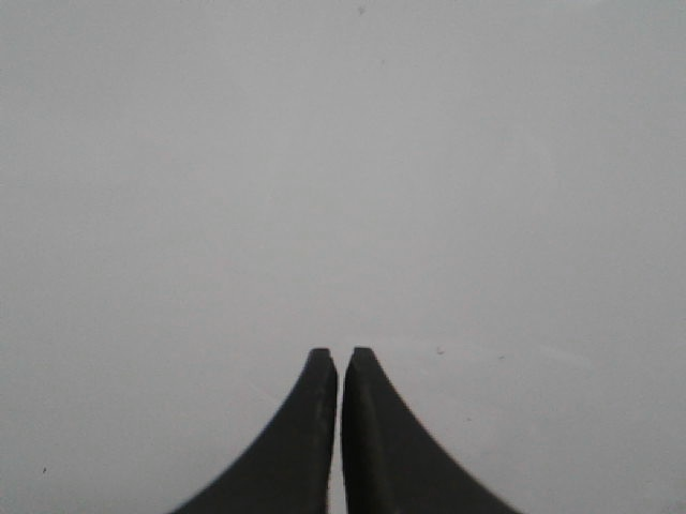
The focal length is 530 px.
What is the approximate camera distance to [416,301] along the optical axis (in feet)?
0.836

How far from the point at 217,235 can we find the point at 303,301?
5.3 centimetres

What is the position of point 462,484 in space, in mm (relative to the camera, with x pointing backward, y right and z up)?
(-68, 15, -32)

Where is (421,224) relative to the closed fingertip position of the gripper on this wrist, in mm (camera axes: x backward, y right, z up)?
(-139, 38, 39)

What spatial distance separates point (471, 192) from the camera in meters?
0.257

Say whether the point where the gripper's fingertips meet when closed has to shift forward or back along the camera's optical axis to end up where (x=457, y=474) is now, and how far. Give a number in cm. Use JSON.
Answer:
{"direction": "back", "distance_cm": 4.6}

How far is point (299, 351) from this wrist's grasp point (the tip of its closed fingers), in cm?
14.1

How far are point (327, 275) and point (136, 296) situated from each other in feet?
0.303

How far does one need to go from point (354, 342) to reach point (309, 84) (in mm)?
130

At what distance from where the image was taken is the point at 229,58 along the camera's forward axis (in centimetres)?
26.4

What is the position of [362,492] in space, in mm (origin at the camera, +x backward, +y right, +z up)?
(-75, 3, -36)

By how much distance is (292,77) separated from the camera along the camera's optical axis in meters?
0.263

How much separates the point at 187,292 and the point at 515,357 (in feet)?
0.534

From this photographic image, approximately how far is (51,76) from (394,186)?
0.179 metres

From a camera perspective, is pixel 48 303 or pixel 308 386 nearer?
pixel 308 386

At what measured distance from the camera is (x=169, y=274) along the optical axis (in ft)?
0.841

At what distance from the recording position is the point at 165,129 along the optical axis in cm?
26.2

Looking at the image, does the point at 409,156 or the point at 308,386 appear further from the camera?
the point at 409,156

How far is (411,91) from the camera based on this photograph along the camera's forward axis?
263mm

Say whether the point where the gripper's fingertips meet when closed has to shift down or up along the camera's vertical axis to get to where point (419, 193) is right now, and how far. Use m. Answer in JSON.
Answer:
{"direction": "up", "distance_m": 0.054}

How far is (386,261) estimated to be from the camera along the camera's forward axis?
25.4 cm

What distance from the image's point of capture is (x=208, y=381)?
0.837 ft

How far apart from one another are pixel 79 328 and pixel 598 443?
0.859 ft

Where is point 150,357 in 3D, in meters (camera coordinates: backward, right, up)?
(-0.256, -0.093, -0.059)
